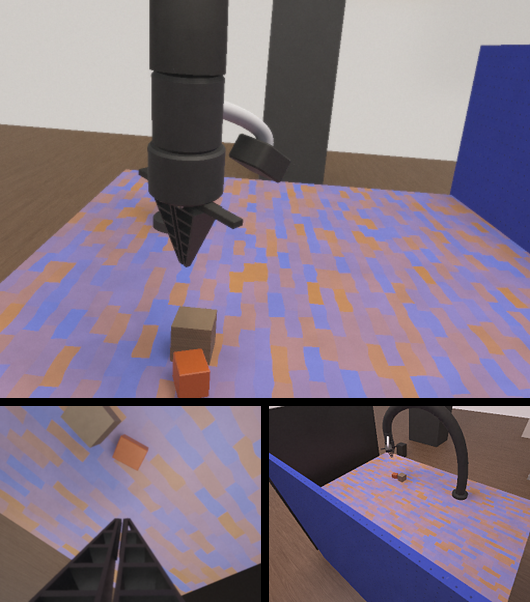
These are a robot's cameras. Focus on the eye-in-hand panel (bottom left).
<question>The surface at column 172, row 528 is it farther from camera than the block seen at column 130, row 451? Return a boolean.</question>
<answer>True</answer>
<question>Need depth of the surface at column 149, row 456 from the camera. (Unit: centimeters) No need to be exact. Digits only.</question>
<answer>21</answer>
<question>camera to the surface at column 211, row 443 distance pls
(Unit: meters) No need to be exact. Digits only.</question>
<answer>0.19</answer>
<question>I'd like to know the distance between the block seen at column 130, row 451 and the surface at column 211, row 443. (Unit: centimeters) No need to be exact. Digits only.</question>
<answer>11</answer>
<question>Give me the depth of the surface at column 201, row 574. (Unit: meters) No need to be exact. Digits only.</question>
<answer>0.32</answer>
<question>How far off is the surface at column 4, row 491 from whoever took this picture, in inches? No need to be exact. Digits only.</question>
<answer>11</answer>
